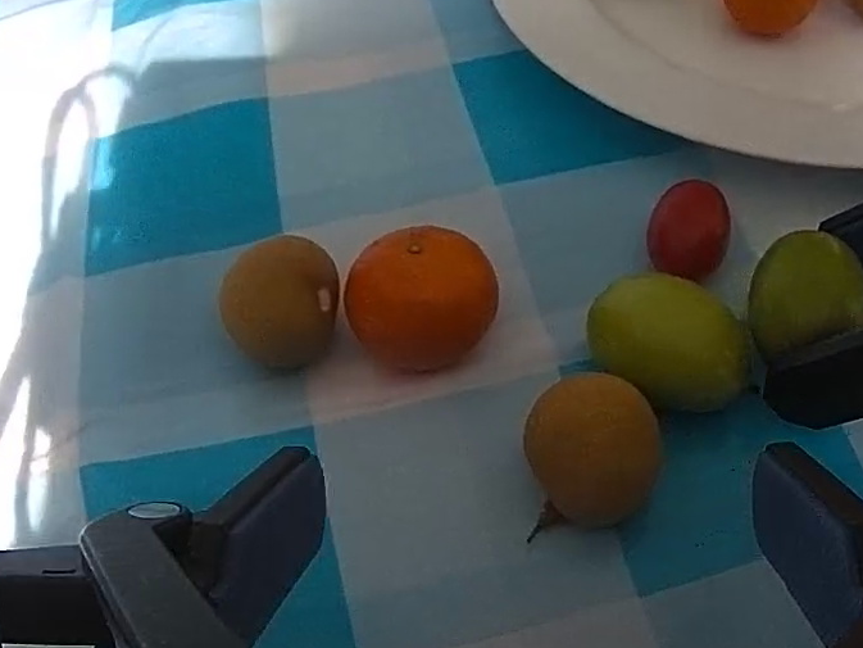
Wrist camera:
Question: Which way, right or left in the camera view, would the orange fruit at (x=422, y=288) need to slide to close the horizontal gap with the brown round fruit at (x=280, y=294)?
Answer: left

Question: Which side of the brown round fruit at (x=280, y=294), left or right as the camera sees it, would you poke so that it slides closer to the orange fruit at (x=422, y=288)?
Answer: left

Question: Which half of the photo, left or right, would you crop off to get rid of the part of the white plate at (x=843, y=91)?
Answer: right

Question: If this photo were printed mirror-reversed across a two-page spread, which page would the white plate at (x=843, y=91) be on, left or right?
Answer: left

